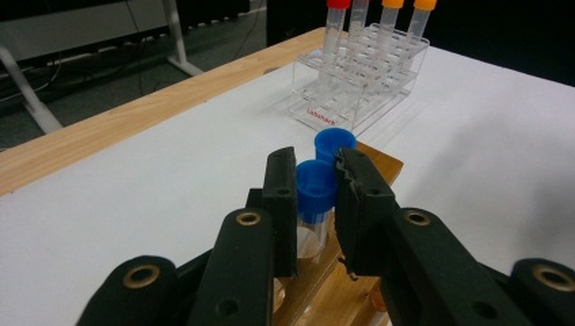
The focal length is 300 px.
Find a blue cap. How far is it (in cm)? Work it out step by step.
Pixel: (334, 139)
Edges: (316, 153), (349, 131)
Span in the image = sqrt((349 - 316)**2 + (153 - 131)**2) = 40 px
Real span ~ 1.4 cm
Depth = focal length * real span / span in the image = 300 * 1.4 / 40 = 10.5 cm
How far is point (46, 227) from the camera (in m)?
0.220
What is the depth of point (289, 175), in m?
0.082
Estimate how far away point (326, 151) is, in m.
0.099
